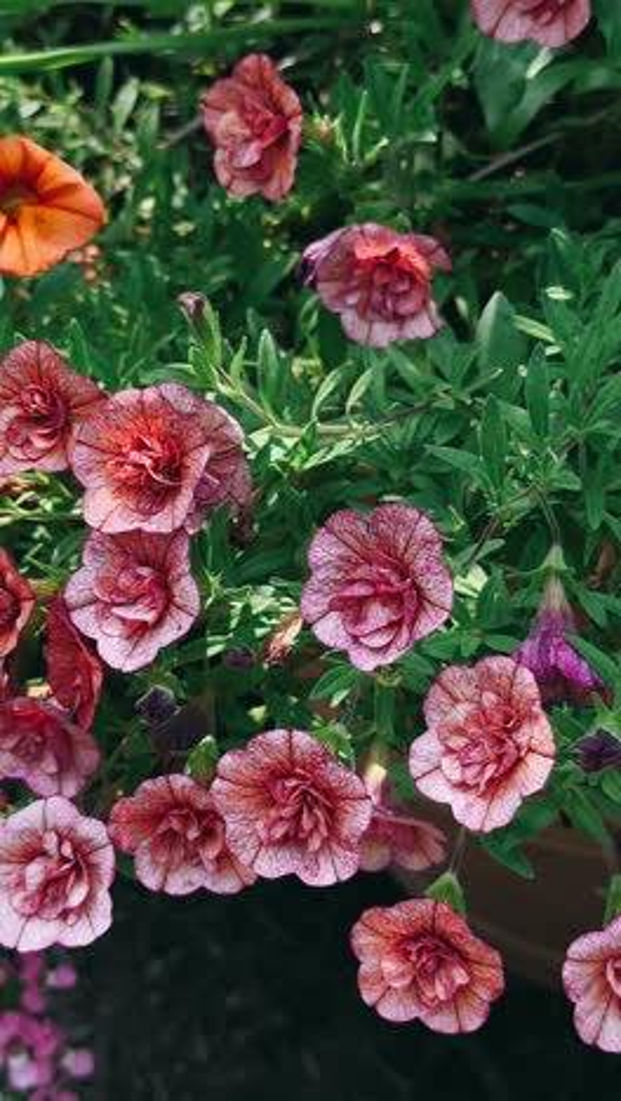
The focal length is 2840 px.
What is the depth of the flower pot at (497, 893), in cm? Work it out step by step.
Edges: (409, 805), (615, 867)
Real span: about 5.9 cm
Span in the image = sqrt((615 - 409)^2 + (867 - 805)^2) = 215 px
Distance from the camera = focal length * real span / span in the image = 2840 * 5.9 / 215 = 77.9 cm
